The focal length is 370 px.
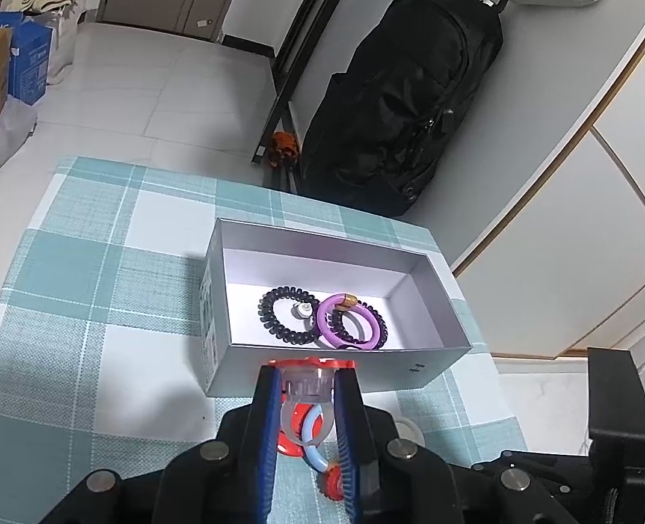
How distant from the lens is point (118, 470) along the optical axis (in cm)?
15.2

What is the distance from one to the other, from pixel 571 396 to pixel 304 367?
156.9cm

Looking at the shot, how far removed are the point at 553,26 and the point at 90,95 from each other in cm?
143.2

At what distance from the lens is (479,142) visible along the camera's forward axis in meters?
0.525

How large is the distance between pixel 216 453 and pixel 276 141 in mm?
1220

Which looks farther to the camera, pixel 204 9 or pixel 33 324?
pixel 204 9

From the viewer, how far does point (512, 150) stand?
464 mm

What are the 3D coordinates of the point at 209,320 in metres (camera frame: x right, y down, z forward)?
(-0.069, 0.035, 0.217)

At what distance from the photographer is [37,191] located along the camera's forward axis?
2.403 ft

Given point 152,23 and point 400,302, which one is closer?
point 400,302

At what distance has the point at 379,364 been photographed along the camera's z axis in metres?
0.227

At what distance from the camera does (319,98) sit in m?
1.165

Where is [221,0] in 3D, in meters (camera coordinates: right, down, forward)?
(-0.606, -1.665, 1.847)

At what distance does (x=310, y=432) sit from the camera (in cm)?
21.2

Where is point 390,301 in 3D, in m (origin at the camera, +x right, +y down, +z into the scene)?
(0.064, 0.036, 0.344)

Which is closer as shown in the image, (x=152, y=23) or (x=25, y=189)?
(x=25, y=189)

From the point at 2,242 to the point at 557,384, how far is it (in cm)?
181.7

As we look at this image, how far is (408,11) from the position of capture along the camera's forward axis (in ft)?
1.581

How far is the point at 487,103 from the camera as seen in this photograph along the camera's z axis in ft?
1.679

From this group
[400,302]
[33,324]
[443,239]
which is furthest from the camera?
[443,239]

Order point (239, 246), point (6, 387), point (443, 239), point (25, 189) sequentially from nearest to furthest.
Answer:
point (6, 387)
point (239, 246)
point (443, 239)
point (25, 189)

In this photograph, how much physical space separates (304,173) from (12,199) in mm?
732

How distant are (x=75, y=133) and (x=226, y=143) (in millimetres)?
534
